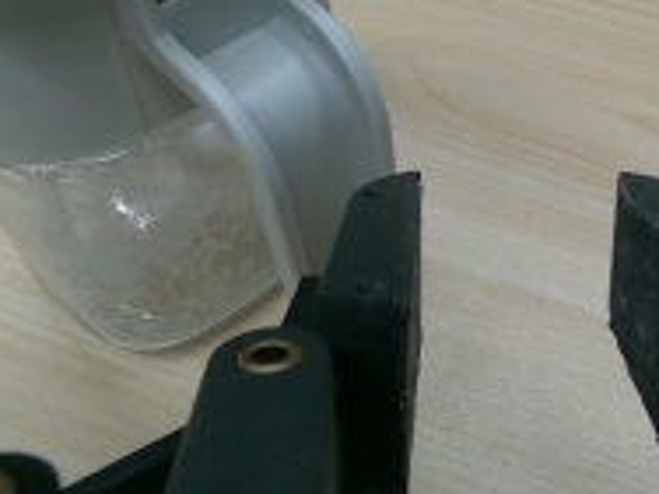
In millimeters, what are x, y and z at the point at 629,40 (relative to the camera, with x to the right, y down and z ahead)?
(98, -68, 234)

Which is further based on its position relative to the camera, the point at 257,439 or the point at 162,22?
the point at 162,22

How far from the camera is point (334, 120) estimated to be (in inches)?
5.18

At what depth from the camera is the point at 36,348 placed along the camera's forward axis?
0.622 feet

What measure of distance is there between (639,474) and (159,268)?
0.357 ft

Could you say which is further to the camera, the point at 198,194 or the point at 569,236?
the point at 569,236

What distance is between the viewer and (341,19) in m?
0.25

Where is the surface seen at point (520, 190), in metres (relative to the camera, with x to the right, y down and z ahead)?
(0.052, -0.015, 0.202)

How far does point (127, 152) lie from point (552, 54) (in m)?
0.15

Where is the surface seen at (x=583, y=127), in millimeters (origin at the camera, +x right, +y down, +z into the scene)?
(74, -35, 213)

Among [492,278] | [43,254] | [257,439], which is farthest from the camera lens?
[492,278]

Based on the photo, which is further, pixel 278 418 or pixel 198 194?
pixel 198 194

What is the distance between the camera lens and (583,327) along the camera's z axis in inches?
6.98

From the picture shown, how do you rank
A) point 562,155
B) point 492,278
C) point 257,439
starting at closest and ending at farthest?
point 257,439
point 492,278
point 562,155

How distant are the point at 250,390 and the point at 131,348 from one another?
0.406 ft

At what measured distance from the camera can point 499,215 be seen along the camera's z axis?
19.8 centimetres

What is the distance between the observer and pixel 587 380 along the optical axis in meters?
0.17

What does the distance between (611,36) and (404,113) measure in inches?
3.02

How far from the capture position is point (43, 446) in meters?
0.17

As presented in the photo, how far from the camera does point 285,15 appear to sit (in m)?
0.13

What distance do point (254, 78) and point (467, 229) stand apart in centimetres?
8.9

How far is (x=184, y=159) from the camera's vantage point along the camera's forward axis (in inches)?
5.65

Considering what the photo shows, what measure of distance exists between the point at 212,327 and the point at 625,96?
0.14 meters
